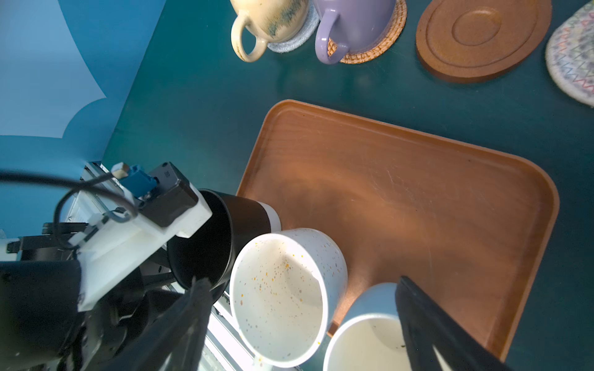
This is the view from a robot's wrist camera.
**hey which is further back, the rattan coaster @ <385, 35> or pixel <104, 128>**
Pixel <104, 128>

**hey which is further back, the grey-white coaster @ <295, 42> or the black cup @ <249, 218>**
The grey-white coaster

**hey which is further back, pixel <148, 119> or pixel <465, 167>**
Pixel <148, 119>

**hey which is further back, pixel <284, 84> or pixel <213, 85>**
Pixel <213, 85>

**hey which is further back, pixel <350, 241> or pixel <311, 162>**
Pixel <311, 162>

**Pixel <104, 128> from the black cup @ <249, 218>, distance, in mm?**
Around 538mm

